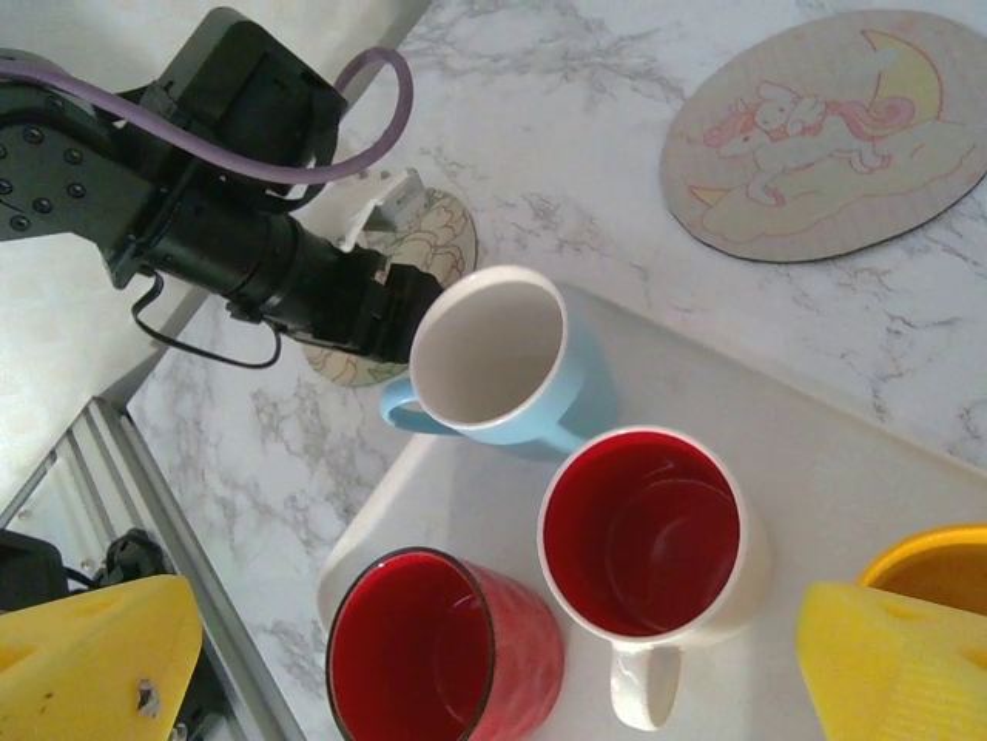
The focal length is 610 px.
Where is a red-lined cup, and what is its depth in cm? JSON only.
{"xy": [448, 652], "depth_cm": 33.0}
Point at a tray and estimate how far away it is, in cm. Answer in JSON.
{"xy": [838, 487], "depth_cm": 27.7}
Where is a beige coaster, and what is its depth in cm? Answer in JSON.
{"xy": [838, 135], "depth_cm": 34.7}
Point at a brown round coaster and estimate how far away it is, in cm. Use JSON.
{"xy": [437, 243], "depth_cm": 48.0}
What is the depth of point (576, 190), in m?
0.43
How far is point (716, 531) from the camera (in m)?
0.29
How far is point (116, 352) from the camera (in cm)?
65.1
